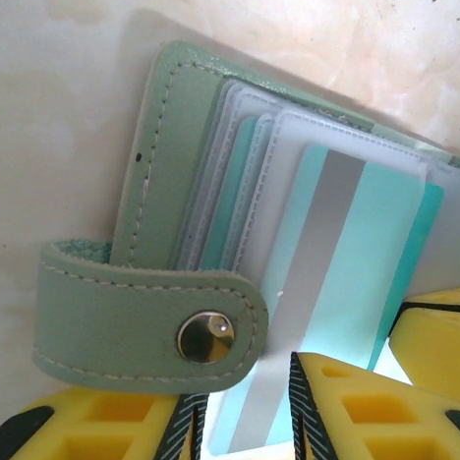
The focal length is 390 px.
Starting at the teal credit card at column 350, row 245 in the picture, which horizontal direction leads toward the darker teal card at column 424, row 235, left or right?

right

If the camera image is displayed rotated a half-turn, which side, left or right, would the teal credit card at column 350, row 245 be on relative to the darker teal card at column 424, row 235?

right

